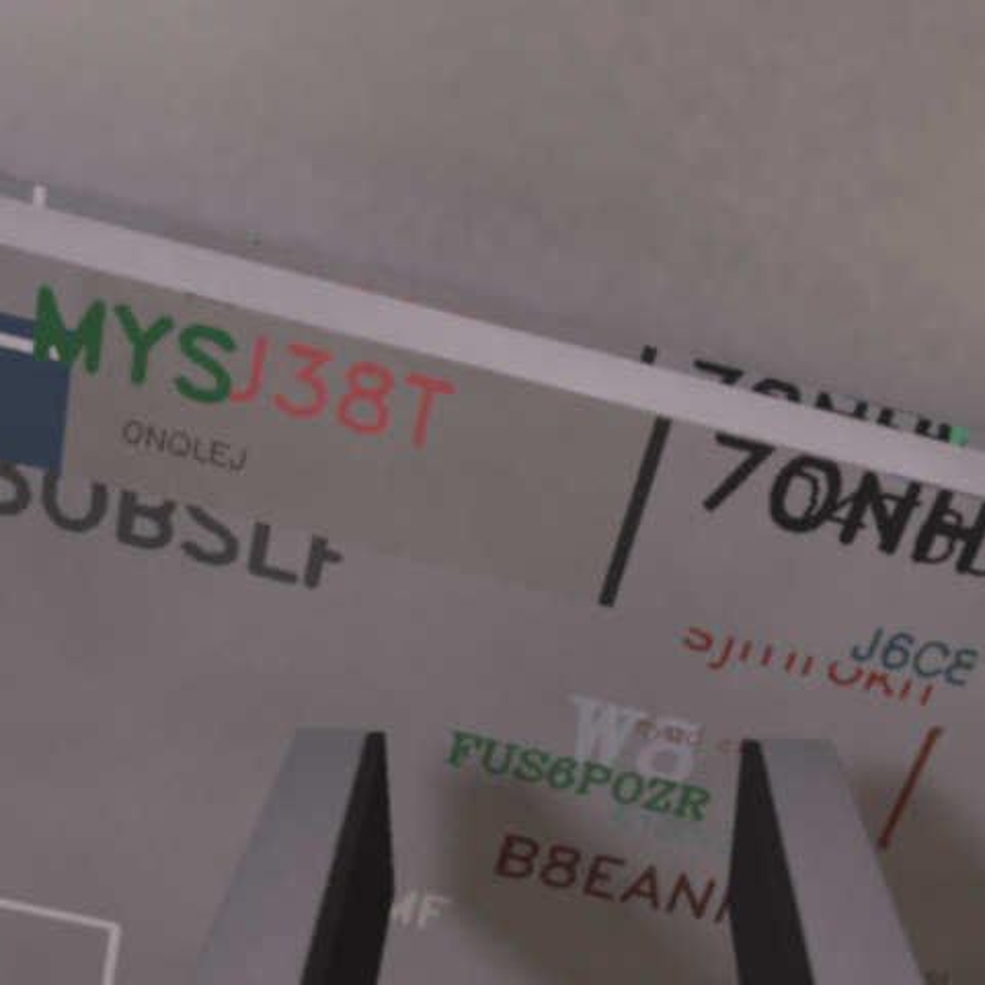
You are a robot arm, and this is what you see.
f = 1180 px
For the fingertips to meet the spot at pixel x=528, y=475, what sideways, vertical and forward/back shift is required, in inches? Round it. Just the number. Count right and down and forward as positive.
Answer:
0, -1, 1
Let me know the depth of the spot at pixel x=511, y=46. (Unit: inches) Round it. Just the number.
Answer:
5
